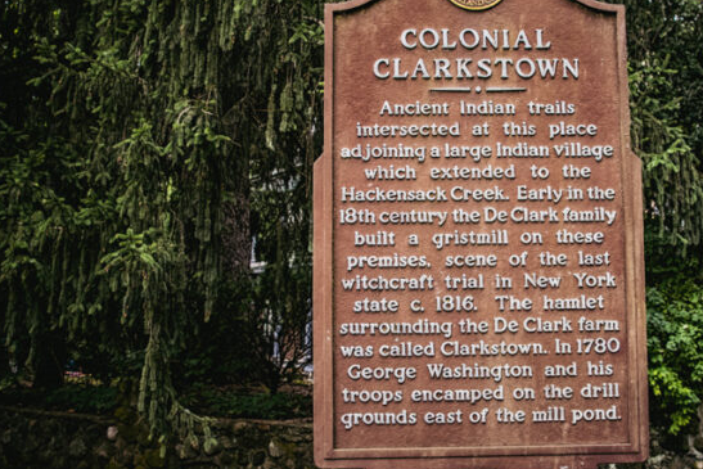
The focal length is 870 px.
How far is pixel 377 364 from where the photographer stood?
134 inches

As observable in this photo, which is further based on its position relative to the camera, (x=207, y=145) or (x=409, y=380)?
(x=207, y=145)

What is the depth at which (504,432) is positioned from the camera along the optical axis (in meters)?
3.33

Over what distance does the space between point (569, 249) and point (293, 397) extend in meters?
5.67

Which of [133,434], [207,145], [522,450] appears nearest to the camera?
[522,450]

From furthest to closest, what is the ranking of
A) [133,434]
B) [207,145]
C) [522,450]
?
1. [133,434]
2. [207,145]
3. [522,450]

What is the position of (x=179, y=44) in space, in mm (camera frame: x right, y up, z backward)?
(-1259, 1411, -6595)

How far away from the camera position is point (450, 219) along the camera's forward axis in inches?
135

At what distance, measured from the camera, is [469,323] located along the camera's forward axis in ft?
11.1

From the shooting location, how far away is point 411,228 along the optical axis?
3.46m

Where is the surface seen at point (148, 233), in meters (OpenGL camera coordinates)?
(-1.35, 0.01, -6.06)

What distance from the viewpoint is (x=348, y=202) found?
3.50 meters

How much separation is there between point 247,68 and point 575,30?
3844mm

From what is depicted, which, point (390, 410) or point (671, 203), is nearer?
point (390, 410)

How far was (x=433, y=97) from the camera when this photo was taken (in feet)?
11.5

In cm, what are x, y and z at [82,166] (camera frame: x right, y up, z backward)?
(-205, 53, -701)

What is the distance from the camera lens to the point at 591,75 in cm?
350

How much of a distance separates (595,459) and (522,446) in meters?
0.29

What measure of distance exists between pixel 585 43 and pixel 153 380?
407 cm

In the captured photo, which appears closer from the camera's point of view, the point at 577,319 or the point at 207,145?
the point at 577,319

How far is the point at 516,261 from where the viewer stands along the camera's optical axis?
3.38 meters

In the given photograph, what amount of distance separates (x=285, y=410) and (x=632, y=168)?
5.71m

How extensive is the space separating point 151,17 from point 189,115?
767mm
